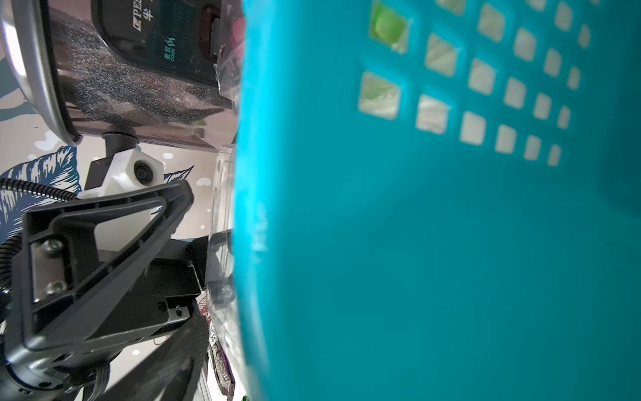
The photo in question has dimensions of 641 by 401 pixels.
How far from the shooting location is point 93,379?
0.146 m

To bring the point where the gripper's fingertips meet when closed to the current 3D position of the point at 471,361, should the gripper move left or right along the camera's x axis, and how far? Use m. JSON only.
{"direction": "right", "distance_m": 0.043}

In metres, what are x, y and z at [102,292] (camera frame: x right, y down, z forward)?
(-0.096, 0.039, 0.100)

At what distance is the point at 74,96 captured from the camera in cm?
16.1

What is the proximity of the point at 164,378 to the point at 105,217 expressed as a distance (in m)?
0.093

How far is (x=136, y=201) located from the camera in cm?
12.1

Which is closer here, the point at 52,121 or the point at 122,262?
the point at 122,262

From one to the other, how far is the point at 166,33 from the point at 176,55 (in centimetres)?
1.4

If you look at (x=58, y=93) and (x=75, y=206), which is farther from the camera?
(x=58, y=93)

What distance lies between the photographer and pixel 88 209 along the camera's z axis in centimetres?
11.8

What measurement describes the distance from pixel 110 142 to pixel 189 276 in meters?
0.136

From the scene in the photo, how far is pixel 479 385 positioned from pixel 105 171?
258mm

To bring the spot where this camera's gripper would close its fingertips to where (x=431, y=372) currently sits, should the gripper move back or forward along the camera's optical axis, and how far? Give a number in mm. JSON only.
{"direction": "back", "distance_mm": 38}

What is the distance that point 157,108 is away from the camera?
0.196m

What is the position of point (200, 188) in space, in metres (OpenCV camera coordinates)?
(-0.245, -0.019, 0.465)

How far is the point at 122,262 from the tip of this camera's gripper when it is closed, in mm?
98

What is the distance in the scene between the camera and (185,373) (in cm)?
8.2

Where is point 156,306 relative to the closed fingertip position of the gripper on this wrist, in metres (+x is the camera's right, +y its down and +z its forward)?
(-0.111, 0.018, 0.057)

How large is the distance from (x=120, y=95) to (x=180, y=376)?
195 mm

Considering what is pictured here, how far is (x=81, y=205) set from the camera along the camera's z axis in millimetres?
115

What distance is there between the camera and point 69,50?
0.474 ft

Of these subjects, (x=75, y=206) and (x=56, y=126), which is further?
(x=56, y=126)

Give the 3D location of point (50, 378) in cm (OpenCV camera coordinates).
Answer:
(-15.7, 9.9, 13.2)

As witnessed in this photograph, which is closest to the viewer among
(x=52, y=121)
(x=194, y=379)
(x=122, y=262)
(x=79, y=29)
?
(x=194, y=379)

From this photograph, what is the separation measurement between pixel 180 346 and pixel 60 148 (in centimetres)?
44.5

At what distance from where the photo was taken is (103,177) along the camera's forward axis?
0.591 ft

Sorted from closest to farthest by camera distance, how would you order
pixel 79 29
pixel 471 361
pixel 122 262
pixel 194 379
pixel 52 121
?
1. pixel 471 361
2. pixel 194 379
3. pixel 122 262
4. pixel 79 29
5. pixel 52 121
